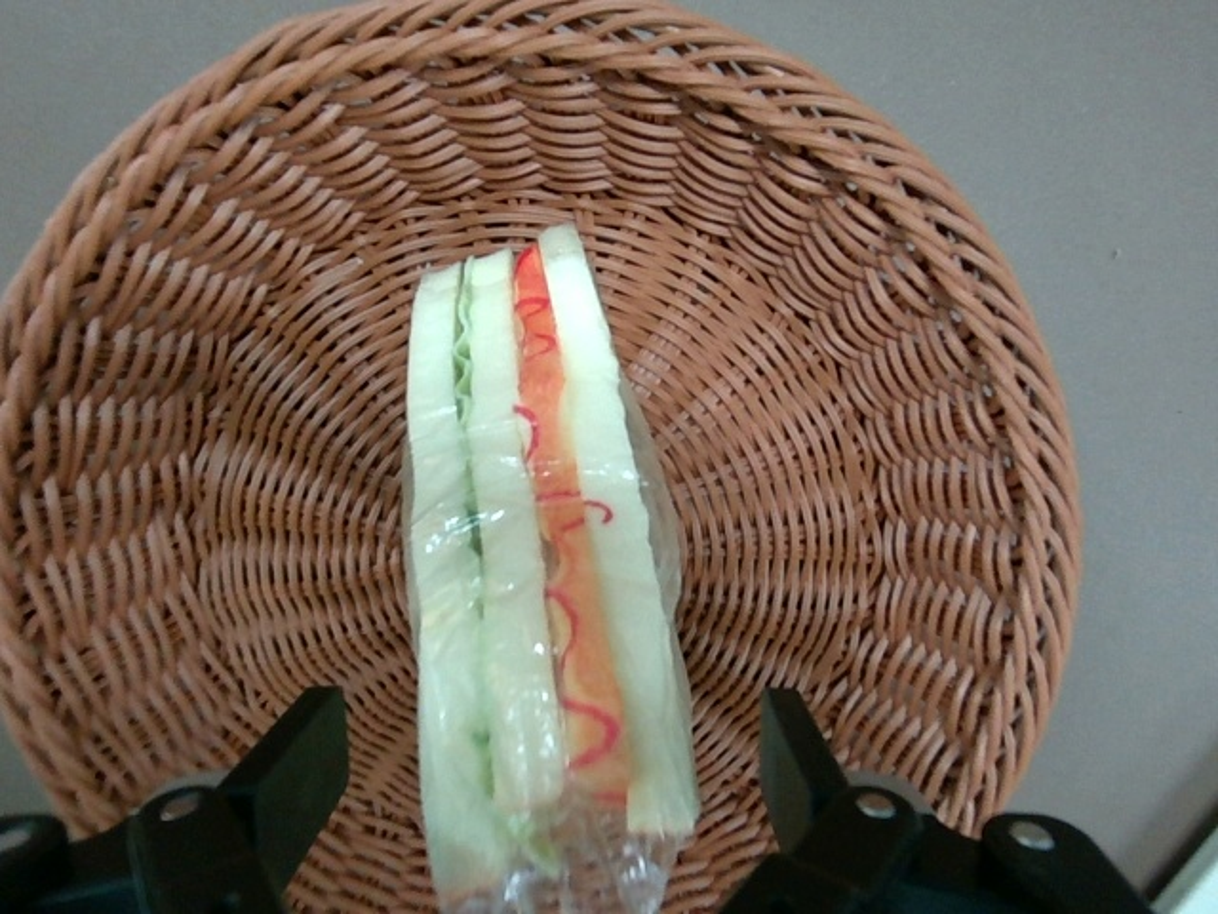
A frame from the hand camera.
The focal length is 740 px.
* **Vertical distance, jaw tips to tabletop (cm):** 8.8
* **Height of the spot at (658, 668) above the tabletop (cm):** 11.6
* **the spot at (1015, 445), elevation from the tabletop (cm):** 5.8
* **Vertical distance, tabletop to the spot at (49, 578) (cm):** 4.4
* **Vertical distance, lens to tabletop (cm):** 23.9
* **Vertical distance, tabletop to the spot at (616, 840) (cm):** 12.9
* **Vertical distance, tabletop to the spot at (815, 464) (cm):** 1.6
